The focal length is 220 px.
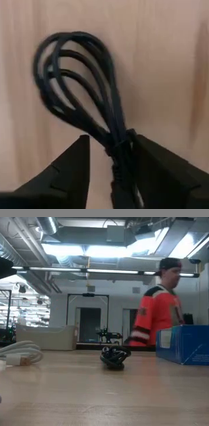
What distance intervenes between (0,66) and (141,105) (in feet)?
0.262

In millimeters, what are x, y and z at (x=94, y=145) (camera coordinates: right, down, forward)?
(-6, 24, 128)

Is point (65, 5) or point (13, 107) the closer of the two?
point (65, 5)

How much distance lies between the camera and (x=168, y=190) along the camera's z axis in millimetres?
70

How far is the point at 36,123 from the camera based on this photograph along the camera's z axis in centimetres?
12.7

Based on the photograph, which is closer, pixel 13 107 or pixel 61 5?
pixel 61 5

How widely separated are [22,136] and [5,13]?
70 millimetres

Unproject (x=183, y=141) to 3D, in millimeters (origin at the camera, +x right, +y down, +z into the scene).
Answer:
(43, 20, 124)

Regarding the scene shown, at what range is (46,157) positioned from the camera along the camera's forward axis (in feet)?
0.445

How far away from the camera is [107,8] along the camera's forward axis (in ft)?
0.340

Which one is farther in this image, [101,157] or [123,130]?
[101,157]

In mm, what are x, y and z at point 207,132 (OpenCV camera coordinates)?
(55, 15, 121)

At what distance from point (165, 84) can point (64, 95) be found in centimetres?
5.3

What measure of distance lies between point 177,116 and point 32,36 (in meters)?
0.087

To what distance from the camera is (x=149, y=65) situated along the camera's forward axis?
111 millimetres

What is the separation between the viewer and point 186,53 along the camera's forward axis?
0.108m

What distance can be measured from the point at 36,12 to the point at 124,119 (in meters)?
0.071

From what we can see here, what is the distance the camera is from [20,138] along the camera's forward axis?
132 mm

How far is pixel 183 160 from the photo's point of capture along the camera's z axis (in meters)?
0.077

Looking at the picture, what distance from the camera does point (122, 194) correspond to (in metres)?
0.119

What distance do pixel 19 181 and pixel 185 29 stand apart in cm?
13.6
